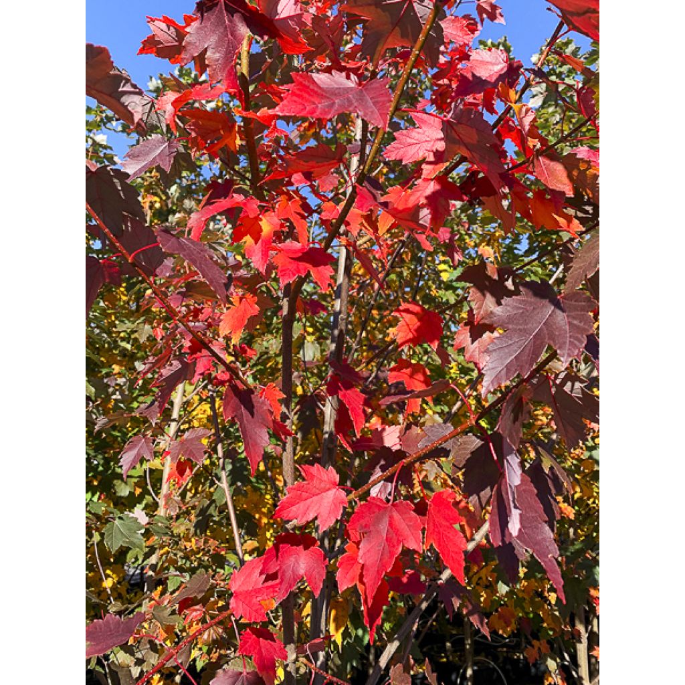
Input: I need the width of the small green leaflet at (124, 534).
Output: about 5.8 cm
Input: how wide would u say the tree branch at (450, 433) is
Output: about 0.5 cm
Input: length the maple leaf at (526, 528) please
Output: about 11.1 cm
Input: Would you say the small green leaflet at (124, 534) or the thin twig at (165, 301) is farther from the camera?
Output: the small green leaflet
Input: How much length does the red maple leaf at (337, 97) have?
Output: about 7.7 cm
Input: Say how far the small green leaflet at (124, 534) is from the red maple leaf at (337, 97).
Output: about 83.9 cm
